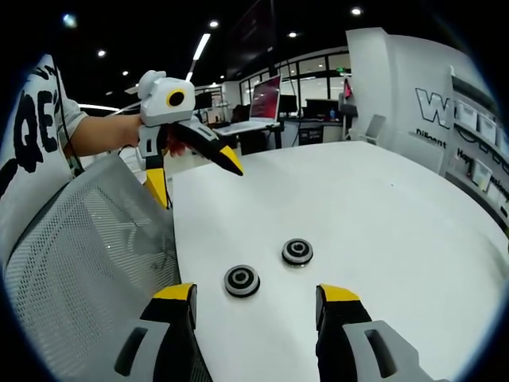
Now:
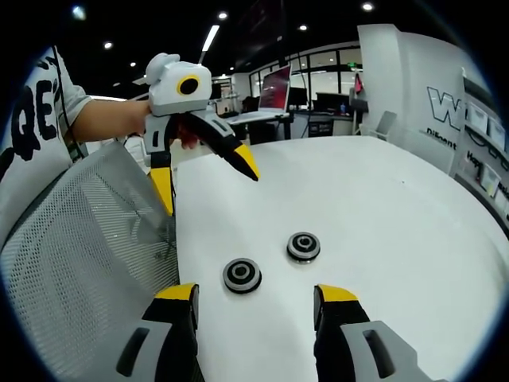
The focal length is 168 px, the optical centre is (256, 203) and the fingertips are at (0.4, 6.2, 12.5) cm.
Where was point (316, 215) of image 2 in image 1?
[308, 221]
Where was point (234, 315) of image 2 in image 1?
[234, 318]
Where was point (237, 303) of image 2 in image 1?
[237, 307]
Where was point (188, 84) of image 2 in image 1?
[176, 97]
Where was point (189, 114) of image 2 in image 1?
[177, 124]
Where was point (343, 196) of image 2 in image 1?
[333, 203]
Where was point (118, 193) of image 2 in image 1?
[116, 204]
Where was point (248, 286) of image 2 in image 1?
[247, 290]
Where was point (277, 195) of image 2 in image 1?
[269, 203]
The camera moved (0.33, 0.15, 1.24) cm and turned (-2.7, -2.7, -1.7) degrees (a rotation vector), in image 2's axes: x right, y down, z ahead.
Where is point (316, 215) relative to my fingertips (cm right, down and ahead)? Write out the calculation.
In image 1: (308, 221)
Lens distortion: small
Without the rotation = (308, 221) rotated by (2.7, 2.7, 1.7) degrees = (316, 215)
Shift in x = 316 - 316 = 0 px, too small to triangulate
Depth by eye ≈ 27.4 cm
Right of the camera ≈ 10.3 cm
Down from the camera ≈ 2.0 cm
From the fingertips = (right, down, depth) - fingertips = (10.3, 2.0, 27.4) - (0.4, 6.2, 12.5) = (9.9, -4.2, 14.9) cm
Would the fingertips close on that exact spot? no
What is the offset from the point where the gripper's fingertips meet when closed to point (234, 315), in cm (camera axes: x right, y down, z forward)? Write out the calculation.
In image 1: (234, 318)
Lens distortion: too large to triangulate
Depth by eye ≈ 14.8 cm
Right of the camera ≈ -2.3 cm
Down from the camera ≈ 11.8 cm
From the fingertips = (right, down, depth) - fingertips = (-2.3, 11.8, 14.8) - (0.4, 6.2, 12.5) = (-2.7, 5.6, 2.3) cm
Would the fingertips close on that exact spot? no
